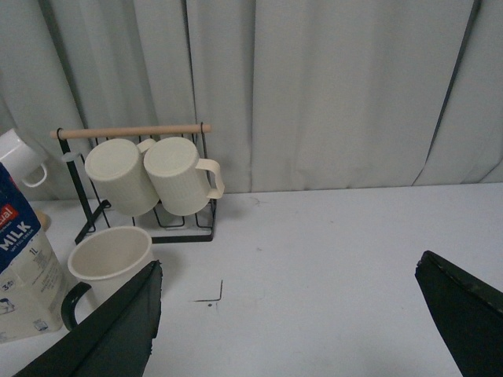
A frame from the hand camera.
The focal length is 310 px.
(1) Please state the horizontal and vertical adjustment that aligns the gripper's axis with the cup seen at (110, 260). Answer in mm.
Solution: Aligning the claw with the cup seen at (110, 260) in the end effector's frame takes 201 mm to the left and 223 mm down.
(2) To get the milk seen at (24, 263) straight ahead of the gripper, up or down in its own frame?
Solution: In gripper coordinates, pointing straight at the milk seen at (24, 263) requires the gripper to move down.
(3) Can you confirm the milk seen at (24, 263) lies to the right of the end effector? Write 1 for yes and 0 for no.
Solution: 0
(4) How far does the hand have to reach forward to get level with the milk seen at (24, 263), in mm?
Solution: Looks like 174 mm.
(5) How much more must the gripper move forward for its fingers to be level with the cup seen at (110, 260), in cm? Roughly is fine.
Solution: 24 cm from the fingertips.
